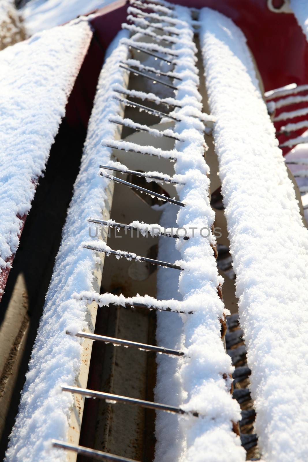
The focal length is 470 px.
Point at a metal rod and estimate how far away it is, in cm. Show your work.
Location: (124, 400)
Edges: (62, 387), (197, 414)
Span in pixels = sqrt((197 - 62)^2 + (414 - 387)^2) = 138 px
Physical span: about 19.0 cm
Distance from the camera = focal length * physical span / span in pixels = 470 * 19.0 / 138 = 64.7 cm
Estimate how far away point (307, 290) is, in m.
0.773
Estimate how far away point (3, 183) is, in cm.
86.7
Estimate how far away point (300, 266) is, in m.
0.799
